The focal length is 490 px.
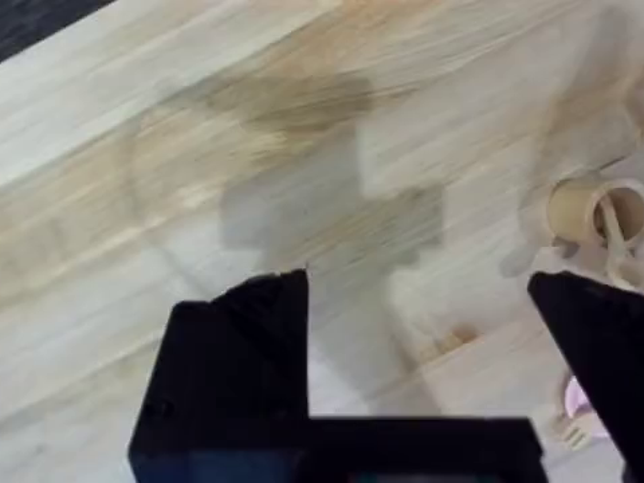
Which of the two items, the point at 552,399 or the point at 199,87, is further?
the point at 552,399

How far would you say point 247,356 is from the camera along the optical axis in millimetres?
142

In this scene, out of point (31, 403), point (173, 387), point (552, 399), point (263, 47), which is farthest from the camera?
point (552, 399)

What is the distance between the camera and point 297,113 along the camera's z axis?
0.422 metres

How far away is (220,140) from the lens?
16.57 inches

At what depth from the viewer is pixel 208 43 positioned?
0.409m

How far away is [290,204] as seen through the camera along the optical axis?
17.04 inches

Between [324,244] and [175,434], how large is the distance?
327mm

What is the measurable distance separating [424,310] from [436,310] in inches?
0.45

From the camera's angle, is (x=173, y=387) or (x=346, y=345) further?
(x=346, y=345)

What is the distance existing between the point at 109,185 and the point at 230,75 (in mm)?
141

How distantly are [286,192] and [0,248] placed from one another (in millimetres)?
255

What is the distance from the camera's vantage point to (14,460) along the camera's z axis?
17.66 inches

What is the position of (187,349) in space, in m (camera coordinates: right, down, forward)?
(-0.040, 0.032, 0.144)

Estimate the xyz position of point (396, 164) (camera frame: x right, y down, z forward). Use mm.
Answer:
(66, -68, 434)

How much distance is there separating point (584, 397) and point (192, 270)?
38.8 centimetres

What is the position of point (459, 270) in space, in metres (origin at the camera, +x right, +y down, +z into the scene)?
(0.126, 0.027, 0.452)

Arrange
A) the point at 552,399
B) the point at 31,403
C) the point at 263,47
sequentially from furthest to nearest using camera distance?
the point at 552,399 > the point at 31,403 > the point at 263,47

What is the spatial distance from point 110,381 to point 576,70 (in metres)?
0.502

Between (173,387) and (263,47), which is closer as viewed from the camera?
(173,387)

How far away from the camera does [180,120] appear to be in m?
0.416

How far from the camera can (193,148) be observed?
16.54 inches

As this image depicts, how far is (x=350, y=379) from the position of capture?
1.508ft
